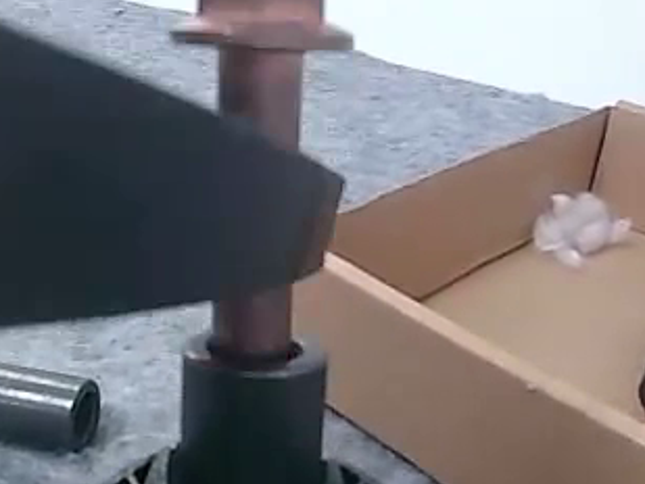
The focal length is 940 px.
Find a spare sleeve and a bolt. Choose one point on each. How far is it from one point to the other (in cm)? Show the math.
Spare sleeve: at (17, 403), depth ≈ 20.6 cm
Bolt: at (259, 3), depth ≈ 9.5 cm
Offset across the image ≈ 7.7 cm
Depth offset = 20.6 - 9.5 = 11.1 cm
Distance = sqrt(offset across the image^2 + depth offset^2) = sqrt(7.7^2 + 11.1^2) = 13.5 cm
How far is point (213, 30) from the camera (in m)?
0.096
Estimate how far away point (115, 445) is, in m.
0.214
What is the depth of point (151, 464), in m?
0.121
